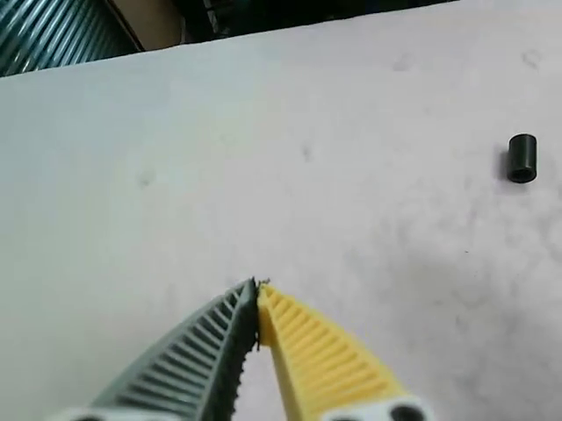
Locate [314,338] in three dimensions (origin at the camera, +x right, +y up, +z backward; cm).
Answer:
(0.8, -3.2, -10.1)

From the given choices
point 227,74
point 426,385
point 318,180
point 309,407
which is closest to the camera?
point 309,407

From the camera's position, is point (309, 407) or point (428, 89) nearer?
point (309, 407)

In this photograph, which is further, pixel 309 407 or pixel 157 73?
pixel 157 73

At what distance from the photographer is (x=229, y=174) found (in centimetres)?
34.6

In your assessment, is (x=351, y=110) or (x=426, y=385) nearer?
(x=426, y=385)

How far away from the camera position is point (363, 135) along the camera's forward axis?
13.04 inches

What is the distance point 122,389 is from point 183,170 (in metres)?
0.299

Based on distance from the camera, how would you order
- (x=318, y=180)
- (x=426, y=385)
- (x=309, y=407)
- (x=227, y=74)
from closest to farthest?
1. (x=309, y=407)
2. (x=426, y=385)
3. (x=318, y=180)
4. (x=227, y=74)

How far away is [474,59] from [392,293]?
24.1 cm

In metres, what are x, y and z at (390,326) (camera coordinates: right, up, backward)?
(0.063, -0.067, -0.234)

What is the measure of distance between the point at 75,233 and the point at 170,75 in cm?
21.8

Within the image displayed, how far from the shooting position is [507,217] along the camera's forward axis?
0.260 meters

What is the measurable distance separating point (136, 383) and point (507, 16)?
0.446m

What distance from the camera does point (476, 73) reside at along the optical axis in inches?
13.57

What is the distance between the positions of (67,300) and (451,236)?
0.959 feet

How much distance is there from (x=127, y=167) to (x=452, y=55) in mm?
325

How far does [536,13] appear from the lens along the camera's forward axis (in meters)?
0.373

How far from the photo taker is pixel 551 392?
7.88 inches

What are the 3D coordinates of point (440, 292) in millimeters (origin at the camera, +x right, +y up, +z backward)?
(95, -48, -240)

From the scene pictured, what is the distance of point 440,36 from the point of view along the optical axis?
38.8 centimetres

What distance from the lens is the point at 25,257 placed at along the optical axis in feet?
1.168

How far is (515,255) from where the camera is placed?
0.244m
